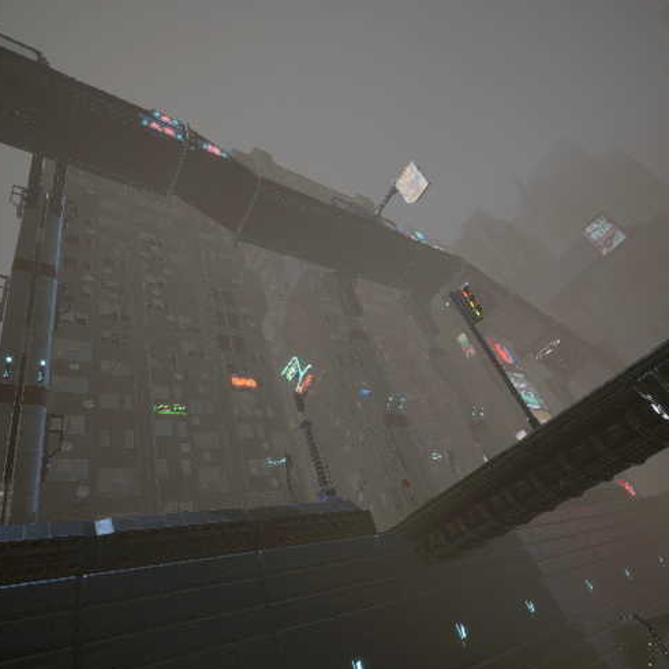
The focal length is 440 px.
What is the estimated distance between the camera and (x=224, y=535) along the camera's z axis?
16.5m

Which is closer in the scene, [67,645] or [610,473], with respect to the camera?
[67,645]

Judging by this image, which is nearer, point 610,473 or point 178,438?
point 610,473

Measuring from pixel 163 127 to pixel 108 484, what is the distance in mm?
23892

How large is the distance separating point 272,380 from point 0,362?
2188cm

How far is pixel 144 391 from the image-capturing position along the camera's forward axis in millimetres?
30289

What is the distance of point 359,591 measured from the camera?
1718cm

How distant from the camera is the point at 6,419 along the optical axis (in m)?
18.8

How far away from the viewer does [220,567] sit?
15003 millimetres

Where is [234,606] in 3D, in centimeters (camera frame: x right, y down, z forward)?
(-349, 946, 1437)

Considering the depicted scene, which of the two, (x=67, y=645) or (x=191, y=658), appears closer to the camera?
(x=67, y=645)

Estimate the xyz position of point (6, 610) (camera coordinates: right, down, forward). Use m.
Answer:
(-8.99, 7.58, 11.27)

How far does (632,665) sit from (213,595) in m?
23.7

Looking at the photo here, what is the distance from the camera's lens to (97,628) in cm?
1201

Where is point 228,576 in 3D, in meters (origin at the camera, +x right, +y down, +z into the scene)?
(-3.80, 8.69, 14.93)

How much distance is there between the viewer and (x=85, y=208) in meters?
39.9

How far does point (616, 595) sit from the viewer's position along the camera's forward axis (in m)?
26.4

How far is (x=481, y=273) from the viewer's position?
49489mm

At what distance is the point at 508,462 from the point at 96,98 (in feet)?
109

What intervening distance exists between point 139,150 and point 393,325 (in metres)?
37.9

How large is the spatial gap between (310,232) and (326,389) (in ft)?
51.5

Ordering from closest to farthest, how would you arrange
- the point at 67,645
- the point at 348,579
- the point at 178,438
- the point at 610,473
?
the point at 67,645 → the point at 610,473 → the point at 348,579 → the point at 178,438

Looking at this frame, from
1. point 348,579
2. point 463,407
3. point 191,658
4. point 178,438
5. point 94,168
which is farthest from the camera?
point 463,407
